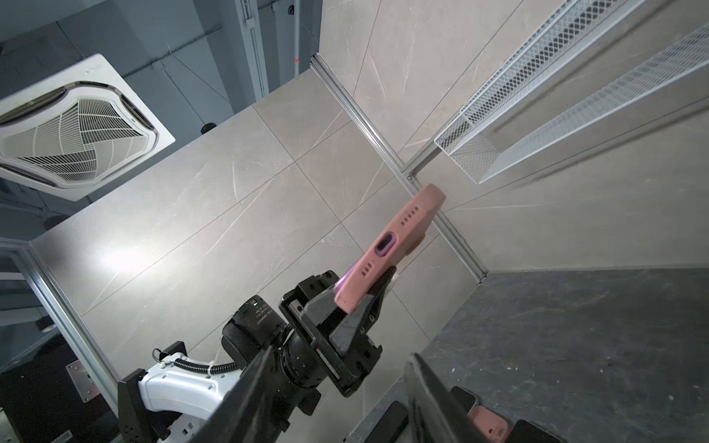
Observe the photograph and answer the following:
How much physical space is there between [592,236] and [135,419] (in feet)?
2.803

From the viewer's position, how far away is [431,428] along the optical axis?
67 millimetres

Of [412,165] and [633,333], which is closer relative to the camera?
[633,333]

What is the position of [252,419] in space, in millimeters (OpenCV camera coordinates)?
(-25, 53, 71)

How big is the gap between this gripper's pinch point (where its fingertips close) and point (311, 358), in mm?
155

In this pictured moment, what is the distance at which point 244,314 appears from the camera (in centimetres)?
28.1

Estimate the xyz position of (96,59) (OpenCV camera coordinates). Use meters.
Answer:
(-1.448, -0.914, 1.483)

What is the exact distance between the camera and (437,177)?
0.797 metres

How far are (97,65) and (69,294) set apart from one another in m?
1.543

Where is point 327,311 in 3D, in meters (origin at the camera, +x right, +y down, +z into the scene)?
(-0.010, 0.071, 0.211)

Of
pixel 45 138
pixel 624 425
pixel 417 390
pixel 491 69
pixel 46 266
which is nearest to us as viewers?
pixel 417 390

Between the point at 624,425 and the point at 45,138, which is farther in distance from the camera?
the point at 45,138

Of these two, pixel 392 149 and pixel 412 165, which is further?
pixel 392 149

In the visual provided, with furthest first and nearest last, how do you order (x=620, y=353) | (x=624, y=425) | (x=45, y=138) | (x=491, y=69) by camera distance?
(x=45, y=138) > (x=491, y=69) > (x=620, y=353) > (x=624, y=425)

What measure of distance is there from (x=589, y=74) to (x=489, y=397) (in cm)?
53.3

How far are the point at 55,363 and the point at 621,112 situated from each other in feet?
4.524

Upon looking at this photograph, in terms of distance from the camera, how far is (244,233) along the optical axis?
30.75 inches

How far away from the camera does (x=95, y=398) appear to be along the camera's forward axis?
721 millimetres

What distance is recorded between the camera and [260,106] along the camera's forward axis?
0.871 metres

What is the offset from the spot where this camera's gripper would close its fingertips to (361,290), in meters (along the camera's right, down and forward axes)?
(0.011, -0.020, 0.022)

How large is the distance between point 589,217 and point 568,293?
0.151 m

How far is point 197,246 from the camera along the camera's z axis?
29.62 inches

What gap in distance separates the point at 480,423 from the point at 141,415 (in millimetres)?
527

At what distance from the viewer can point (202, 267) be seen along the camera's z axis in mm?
744

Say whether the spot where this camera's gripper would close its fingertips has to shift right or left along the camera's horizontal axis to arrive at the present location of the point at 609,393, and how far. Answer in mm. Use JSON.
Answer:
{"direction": "right", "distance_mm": 371}

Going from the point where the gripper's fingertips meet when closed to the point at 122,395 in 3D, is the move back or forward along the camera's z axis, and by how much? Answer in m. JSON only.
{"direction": "forward", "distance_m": 0.257}

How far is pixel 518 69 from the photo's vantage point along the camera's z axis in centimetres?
41.9
